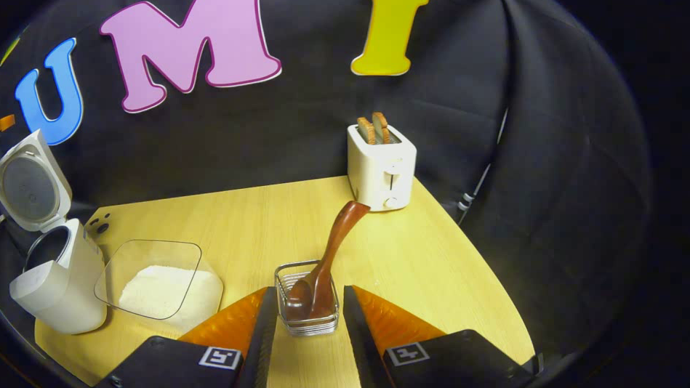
> If I'm looking through this camera, how far away is the surface at (352, 260) (inches)?
Approximately 16.6 inches.
> Does the surface at (329, 358) appear deeper in the image than the surface at (382, 353)? Answer yes or no.
Yes.
> Camera-to-surface at (368, 127) range (inches)?
Approximately 19.5 inches.
> Is the surface at (374, 118) farther from the camera than the surface at (230, 67)? Answer yes or no.
Yes.
> What is the distance between the camera and the surface at (425, 75) (inches)?
Approximately 19.9 inches.
